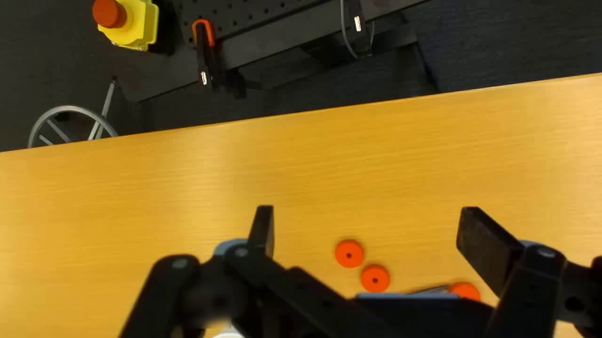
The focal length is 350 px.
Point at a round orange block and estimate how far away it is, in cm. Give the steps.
Location: (375, 273)
Opposite edges: (360, 278), (389, 278)
Apparent span = 389 - 360 = 29 px
Actual span ≈ 3.6 cm
Depth = focal length * actual span / apparent span = 350 * 3.6 / 29 = 43.4 cm
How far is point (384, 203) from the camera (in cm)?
43.5
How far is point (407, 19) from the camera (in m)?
1.280
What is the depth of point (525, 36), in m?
1.216
